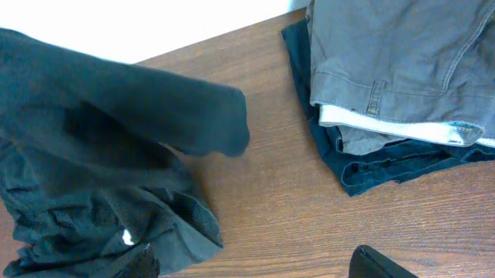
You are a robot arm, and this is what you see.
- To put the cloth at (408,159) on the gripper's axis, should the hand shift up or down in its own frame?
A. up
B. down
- B
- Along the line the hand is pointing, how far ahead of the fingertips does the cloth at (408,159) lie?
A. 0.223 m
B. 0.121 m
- A
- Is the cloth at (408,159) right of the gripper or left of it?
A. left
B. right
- B
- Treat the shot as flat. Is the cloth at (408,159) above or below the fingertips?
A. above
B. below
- A
